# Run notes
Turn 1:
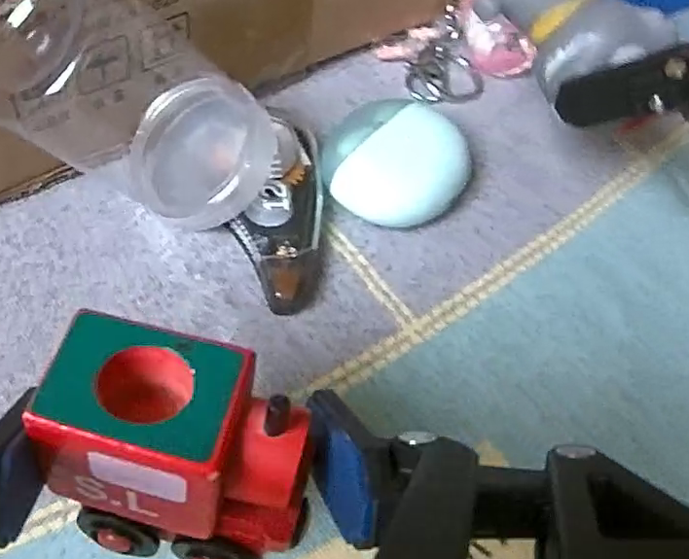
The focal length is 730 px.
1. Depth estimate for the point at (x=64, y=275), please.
23 cm.
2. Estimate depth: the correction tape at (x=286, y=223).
25 cm.
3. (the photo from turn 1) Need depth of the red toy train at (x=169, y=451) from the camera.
11 cm.
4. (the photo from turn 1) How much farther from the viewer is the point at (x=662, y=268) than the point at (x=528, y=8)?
4 cm.
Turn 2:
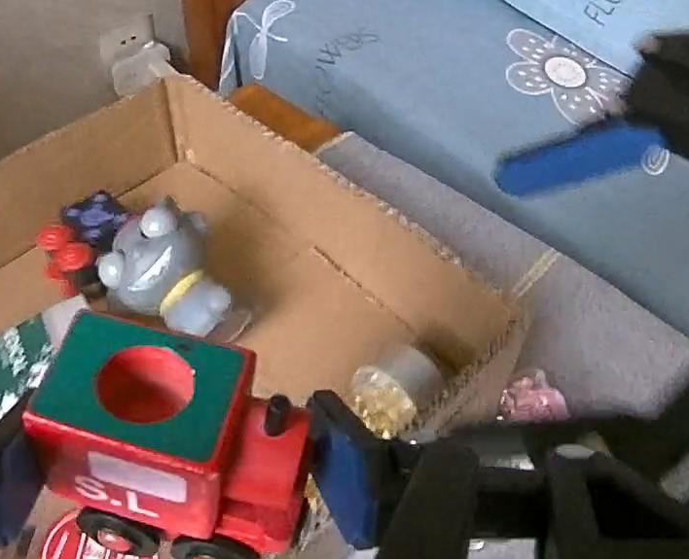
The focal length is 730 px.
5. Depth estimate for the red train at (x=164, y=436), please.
12 cm.
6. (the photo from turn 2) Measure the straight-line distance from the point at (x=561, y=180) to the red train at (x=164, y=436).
16 cm.
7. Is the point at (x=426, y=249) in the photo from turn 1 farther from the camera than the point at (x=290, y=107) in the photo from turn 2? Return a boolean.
False
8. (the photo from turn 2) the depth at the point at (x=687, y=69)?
20 cm.
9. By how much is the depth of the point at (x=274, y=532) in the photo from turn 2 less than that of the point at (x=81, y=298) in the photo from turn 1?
9 cm.
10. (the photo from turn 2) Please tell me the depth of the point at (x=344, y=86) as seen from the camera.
70 cm.
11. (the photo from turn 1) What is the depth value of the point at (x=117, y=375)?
12 cm.
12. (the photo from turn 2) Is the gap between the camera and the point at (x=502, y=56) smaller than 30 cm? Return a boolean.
False
